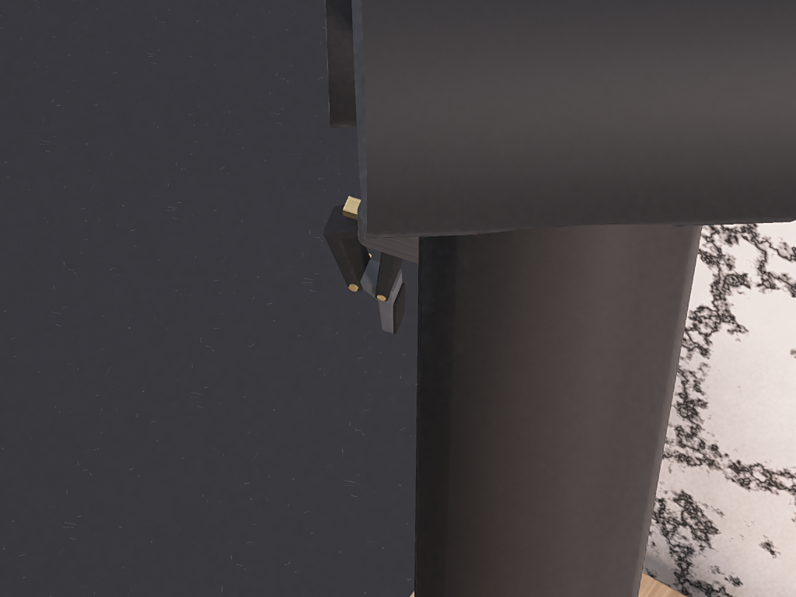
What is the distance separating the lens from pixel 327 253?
2262 millimetres

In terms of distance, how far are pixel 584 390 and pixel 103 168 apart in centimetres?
206.6

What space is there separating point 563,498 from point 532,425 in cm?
2.7

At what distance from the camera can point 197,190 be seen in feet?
7.683

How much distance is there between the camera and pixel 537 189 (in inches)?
12.47

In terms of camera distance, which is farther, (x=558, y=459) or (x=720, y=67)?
(x=558, y=459)

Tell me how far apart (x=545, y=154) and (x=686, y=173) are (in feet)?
0.093

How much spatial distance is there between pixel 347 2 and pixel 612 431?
9.19 inches

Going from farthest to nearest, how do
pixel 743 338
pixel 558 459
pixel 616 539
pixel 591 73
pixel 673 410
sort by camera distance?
pixel 673 410 > pixel 743 338 > pixel 616 539 > pixel 558 459 > pixel 591 73

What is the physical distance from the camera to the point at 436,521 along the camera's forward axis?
428mm

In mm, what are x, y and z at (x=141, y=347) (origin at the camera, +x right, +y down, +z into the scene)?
(-338, 65, 2147)

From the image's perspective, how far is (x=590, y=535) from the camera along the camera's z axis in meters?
0.411

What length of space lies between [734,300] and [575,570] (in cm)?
41.0

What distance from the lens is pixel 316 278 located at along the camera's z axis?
2.230 metres

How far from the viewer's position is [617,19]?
0.299 metres

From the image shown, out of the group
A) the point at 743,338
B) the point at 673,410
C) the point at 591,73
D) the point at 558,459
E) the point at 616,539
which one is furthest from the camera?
the point at 673,410

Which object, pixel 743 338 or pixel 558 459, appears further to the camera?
pixel 743 338

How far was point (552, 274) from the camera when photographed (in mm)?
346

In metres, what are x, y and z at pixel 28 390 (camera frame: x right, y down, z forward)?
(-0.476, 0.119, 2.099)

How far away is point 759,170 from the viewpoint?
315mm

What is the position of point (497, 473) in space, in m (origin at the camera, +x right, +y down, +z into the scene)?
(0.024, 0.042, 0.394)

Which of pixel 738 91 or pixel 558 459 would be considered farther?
pixel 558 459

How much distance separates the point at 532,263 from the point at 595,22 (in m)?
0.063
